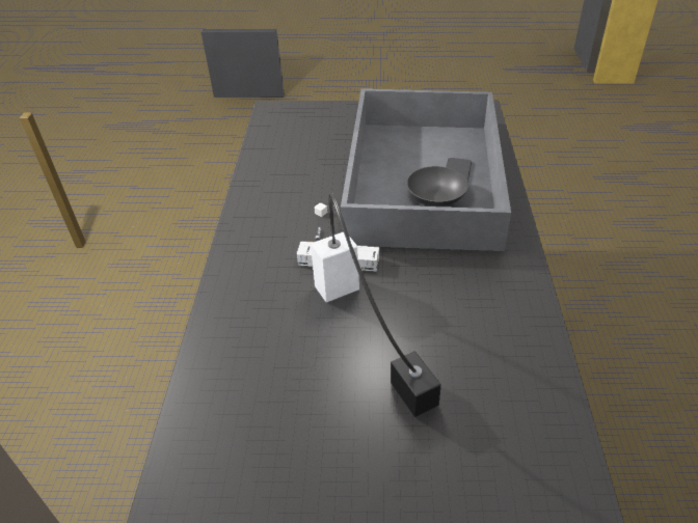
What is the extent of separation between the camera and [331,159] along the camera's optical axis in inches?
72.84

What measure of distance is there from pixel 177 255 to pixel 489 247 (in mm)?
1750

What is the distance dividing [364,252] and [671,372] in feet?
4.833

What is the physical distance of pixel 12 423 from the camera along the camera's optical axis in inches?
88.03

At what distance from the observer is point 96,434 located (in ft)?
7.180

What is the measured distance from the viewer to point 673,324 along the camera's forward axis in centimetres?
243.9

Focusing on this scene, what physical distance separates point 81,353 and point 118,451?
0.503 metres

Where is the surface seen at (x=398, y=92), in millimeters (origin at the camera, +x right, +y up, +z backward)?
(151, 515, -1902)

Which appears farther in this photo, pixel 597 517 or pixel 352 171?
pixel 352 171

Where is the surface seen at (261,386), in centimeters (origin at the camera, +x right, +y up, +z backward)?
(-17.3, -24.7, -124.9)

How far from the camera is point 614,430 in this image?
82.61 inches

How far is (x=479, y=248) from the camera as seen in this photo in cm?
152.2

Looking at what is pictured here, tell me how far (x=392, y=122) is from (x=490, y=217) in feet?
2.125

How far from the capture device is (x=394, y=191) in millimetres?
1715

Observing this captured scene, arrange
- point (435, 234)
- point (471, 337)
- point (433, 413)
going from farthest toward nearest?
point (435, 234) > point (471, 337) > point (433, 413)

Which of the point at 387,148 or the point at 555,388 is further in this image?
the point at 387,148

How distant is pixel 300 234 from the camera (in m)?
1.598
